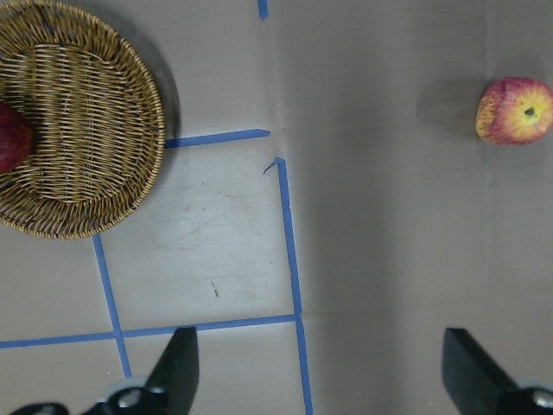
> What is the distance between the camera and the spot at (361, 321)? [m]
0.506
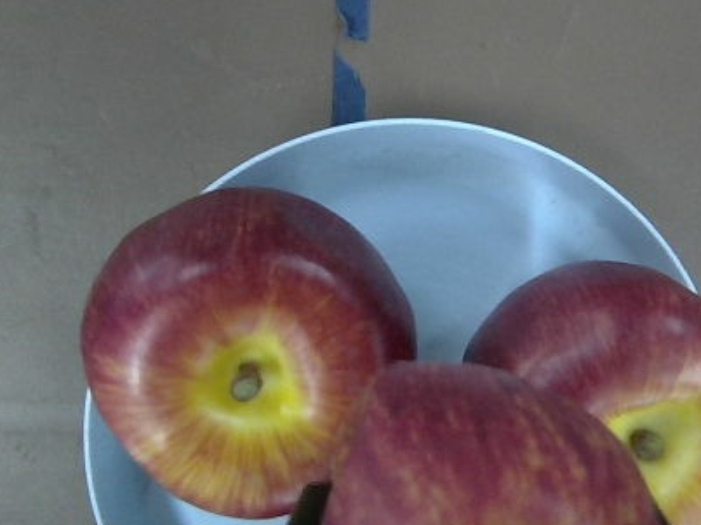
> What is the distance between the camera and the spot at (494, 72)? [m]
0.231
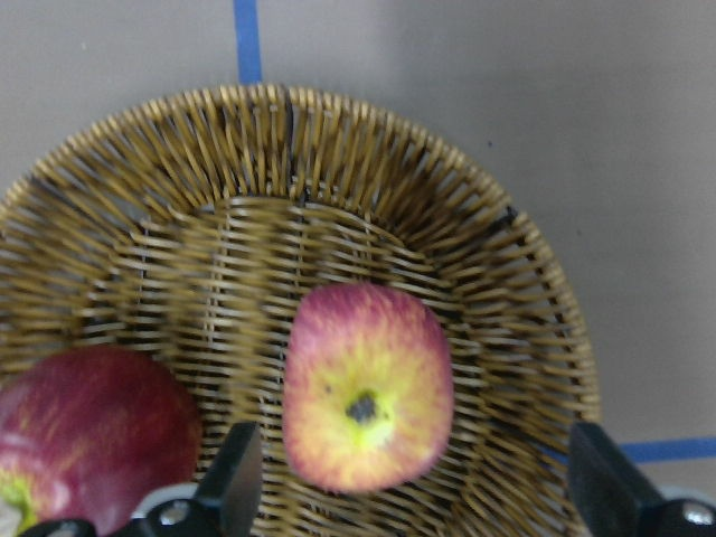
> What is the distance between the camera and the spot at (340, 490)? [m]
0.164
